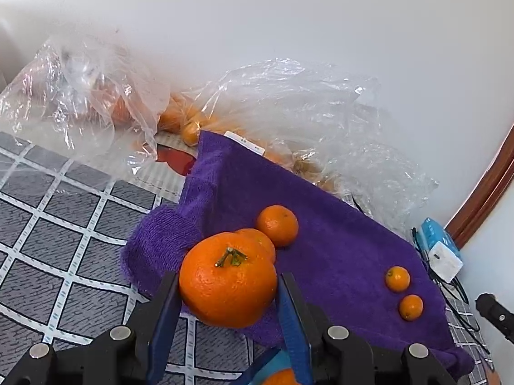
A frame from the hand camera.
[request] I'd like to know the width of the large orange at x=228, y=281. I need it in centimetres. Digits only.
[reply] 3.8
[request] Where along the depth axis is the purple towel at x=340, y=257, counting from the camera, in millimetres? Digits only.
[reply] 303
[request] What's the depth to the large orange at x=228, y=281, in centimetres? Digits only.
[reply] 10.0
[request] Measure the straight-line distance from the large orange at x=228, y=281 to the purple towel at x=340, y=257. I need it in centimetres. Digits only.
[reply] 24.3
